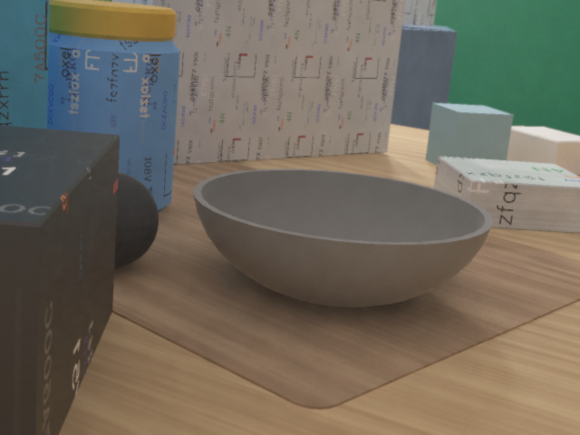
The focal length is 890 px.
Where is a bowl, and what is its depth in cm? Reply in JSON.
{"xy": [340, 217], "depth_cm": 41.4}
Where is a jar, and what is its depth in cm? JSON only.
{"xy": [118, 82], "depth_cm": 41.0}
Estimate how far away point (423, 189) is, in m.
0.404
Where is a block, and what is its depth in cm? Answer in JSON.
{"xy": [545, 147], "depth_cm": 67.1}
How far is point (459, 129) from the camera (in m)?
0.637
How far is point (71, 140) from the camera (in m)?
0.287
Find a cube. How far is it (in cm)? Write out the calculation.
Pixel: (468, 132)
Endpoints: (428, 133), (510, 137)
Apparent span = √((510 − 428)² + (137 − 133)²) = 82 px
Physical span ≈ 6.1 cm
Depth = focal length × physical span / apparent span = 890 × 6.1 / 82 = 66.2 cm
